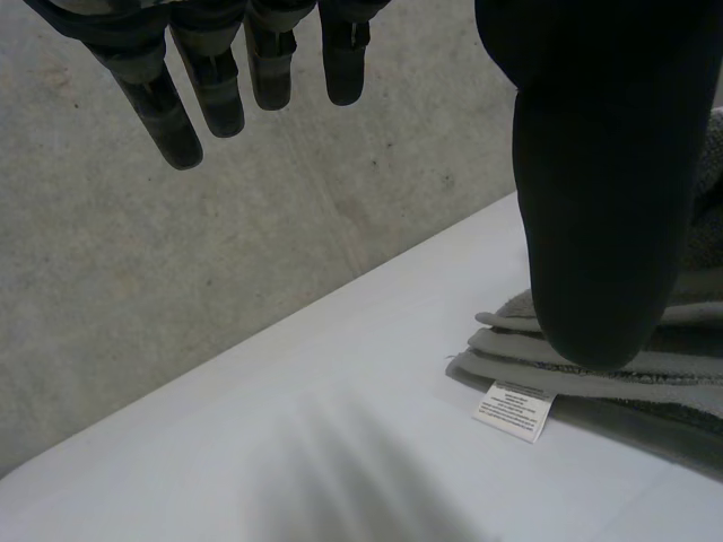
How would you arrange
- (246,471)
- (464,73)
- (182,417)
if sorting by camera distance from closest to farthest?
(246,471), (182,417), (464,73)

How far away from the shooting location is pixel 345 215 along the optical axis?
0.70 m

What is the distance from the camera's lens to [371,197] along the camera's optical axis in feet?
2.33

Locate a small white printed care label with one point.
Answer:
(514,410)

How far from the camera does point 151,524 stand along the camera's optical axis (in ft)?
1.09

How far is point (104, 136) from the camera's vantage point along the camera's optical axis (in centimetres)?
56.6

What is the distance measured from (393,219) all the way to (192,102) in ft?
1.12

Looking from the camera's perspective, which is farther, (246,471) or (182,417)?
(182,417)

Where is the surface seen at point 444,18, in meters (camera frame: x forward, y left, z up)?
(0.724, -0.135, 0.422)

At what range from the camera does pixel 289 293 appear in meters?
0.68

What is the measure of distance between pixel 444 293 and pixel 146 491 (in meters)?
0.35

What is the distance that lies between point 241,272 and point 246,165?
15.5 cm

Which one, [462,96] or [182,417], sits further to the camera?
[462,96]

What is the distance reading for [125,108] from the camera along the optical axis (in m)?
0.57

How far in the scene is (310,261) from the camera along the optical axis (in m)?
0.68

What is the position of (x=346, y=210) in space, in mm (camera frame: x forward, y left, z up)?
(696, 26, 101)

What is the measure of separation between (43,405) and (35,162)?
1.023 feet

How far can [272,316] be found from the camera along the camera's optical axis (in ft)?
2.19
